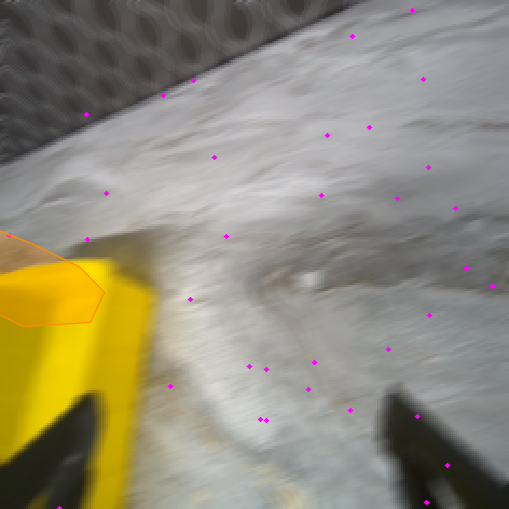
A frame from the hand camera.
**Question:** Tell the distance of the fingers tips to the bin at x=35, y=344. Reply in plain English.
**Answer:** Approximately 0.362m.

